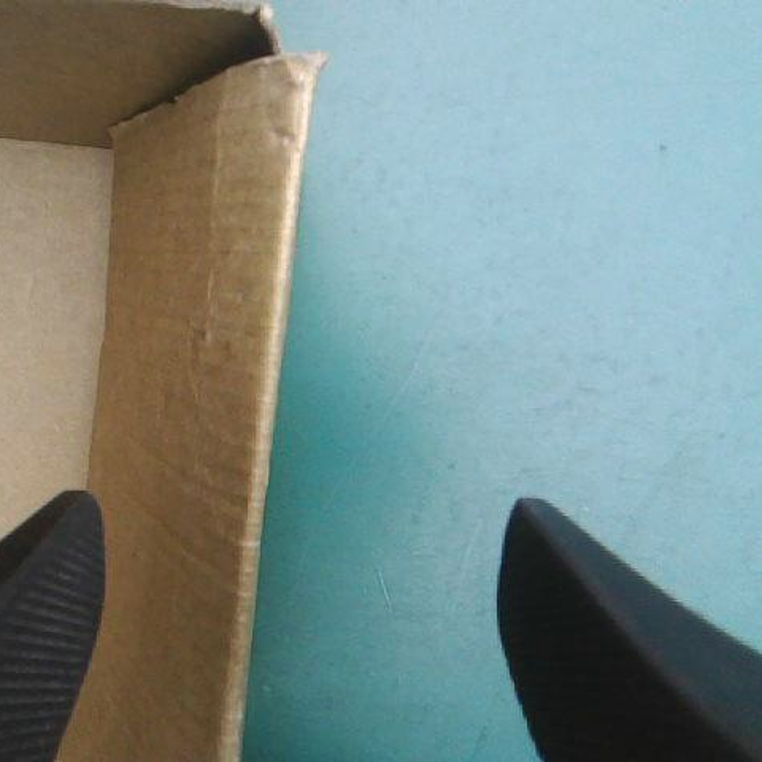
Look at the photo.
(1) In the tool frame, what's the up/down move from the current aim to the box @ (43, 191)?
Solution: up by 3.4 cm
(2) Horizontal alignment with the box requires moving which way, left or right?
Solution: left
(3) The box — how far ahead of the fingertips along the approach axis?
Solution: 12.8 cm
